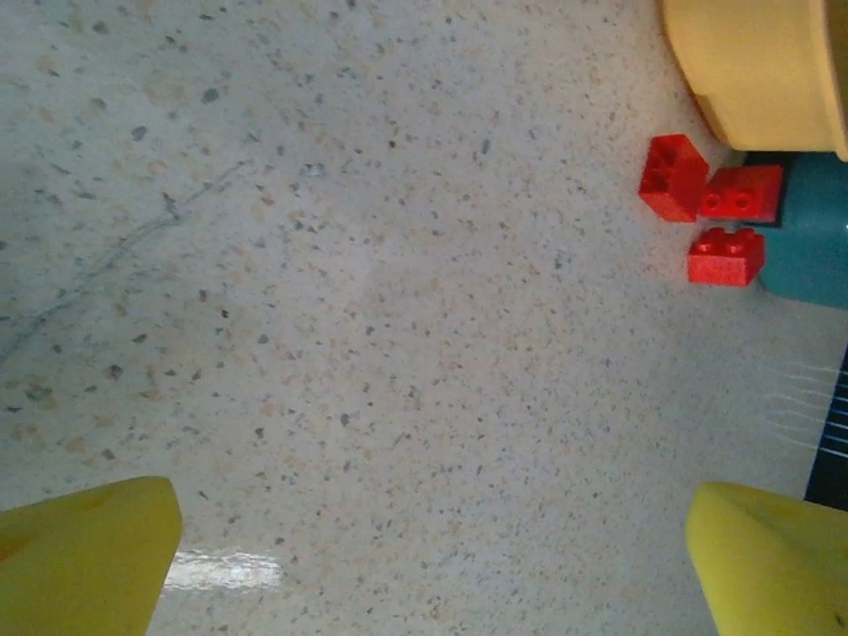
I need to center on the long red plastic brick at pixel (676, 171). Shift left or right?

Right.

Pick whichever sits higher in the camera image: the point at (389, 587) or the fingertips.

The fingertips.

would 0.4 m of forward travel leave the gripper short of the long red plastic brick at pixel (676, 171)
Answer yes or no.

No.

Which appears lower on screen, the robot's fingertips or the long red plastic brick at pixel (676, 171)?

The robot's fingertips.

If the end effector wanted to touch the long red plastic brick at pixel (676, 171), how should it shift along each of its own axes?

0.117 m right / 0.023 m up / 0.187 m forward.

